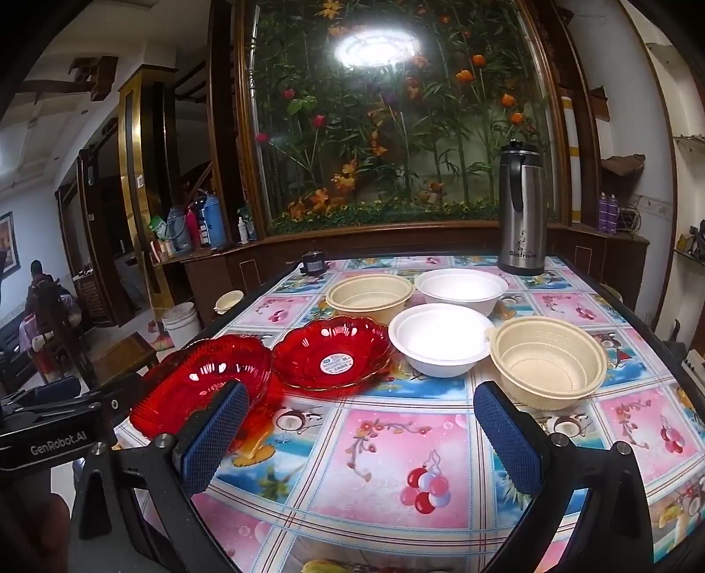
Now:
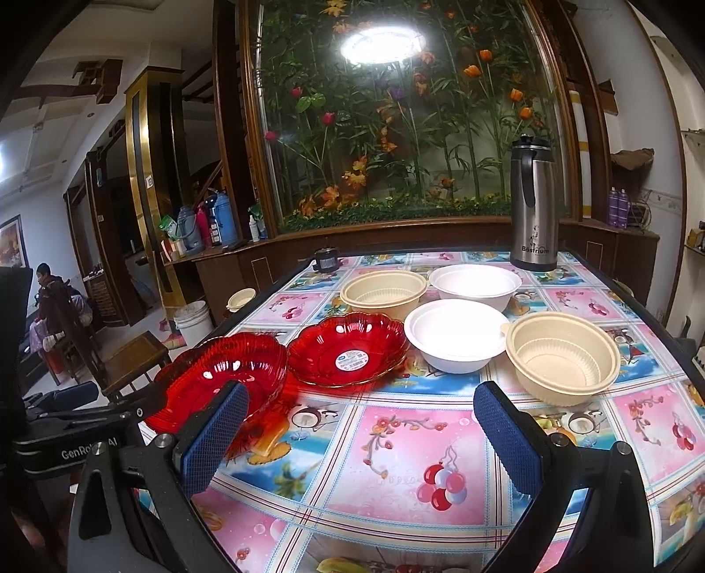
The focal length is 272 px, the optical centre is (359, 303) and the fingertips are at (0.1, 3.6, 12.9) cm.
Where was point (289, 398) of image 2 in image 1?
[274, 401]
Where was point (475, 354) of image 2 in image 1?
[460, 358]
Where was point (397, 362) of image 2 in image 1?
[381, 366]
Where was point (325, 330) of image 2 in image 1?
[311, 333]
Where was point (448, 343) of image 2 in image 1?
[433, 347]
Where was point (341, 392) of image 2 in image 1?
[325, 395]
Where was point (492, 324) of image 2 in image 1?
[477, 328]
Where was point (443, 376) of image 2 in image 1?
[428, 380]
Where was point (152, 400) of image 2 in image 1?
[131, 394]
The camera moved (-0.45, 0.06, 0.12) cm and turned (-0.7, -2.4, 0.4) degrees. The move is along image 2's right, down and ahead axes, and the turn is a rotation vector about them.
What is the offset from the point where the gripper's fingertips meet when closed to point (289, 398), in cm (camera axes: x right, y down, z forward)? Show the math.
Same point in image 1: (274, 401)
Lens distortion: small
With the camera's turn undone = (274, 401) rotated by (0.7, 2.4, -0.4) degrees = (287, 397)
Parallax in x = 287 - 289 = -2 px, too small to triangulate
Estimated depth: about 29.7 cm
Right of the camera: about -8.3 cm
Down from the camera: about 11.2 cm
Offset = (right, down, depth) - fingertips = (-8.3, 11.2, 29.7) - (0.1, 3.6, 12.9) = (-8.4, 7.6, 16.8) cm
Between the fingers? no
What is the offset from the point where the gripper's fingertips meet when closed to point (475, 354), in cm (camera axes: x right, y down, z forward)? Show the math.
Same point in image 1: (460, 358)
Lens distortion: small
With the camera's turn undone = (460, 358) rotated by (0.7, 2.4, -0.4) degrees = (473, 355)
Parallax in x = 473 - 475 = -2 px, too small to triangulate
Estimated depth: about 30.5 cm
Right of the camera: about 14.1 cm
Down from the camera: about 6.2 cm
Offset = (right, down, depth) - fingertips = (14.1, 6.2, 30.5) - (0.1, 3.6, 12.9) = (14.0, 2.6, 17.6) cm
Between the fingers? no
